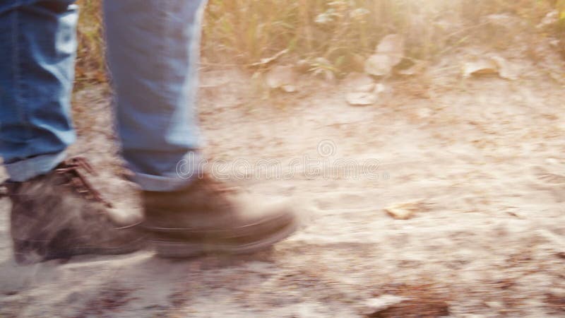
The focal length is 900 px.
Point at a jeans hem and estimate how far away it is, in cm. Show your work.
Location: (34, 166)
Endpoints: (8, 174), (66, 156)
Apparent span = sqrt((66 - 8)**2 + (174 - 156)**2) = 61 px
Real span ~ 11.8 cm
Distance from the camera = focal length * real span / apparent span = 900 * 11.8 / 61 = 174.1 cm
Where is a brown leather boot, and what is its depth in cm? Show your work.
Location: (213, 221)
Endpoints: (145, 217), (296, 225)
Apparent span = sqrt((296 - 145)**2 + (225 - 217)**2) = 151 px
Real span ~ 29.1 cm
Distance from the camera = focal length * real span / apparent span = 900 * 29.1 / 151 = 173.4 cm
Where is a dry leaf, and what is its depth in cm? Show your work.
Location: (490, 68)
Endpoints: (463, 66), (515, 70)
Apparent span = sqrt((515 - 463)**2 + (70 - 66)**2) = 52 px
Real span ~ 14.2 cm
Distance from the camera = focal length * real span / apparent span = 900 * 14.2 / 52 = 245.8 cm
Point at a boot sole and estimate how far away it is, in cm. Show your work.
Location: (219, 247)
Endpoints: (157, 253), (296, 229)
Apparent span = sqrt((296 - 157)**2 + (253 - 229)**2) = 141 px
Real span ~ 27.6 cm
Distance from the camera = focal length * real span / apparent span = 900 * 27.6 / 141 = 176.2 cm
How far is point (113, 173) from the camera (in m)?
2.294
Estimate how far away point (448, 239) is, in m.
1.805
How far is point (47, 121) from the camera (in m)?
1.756
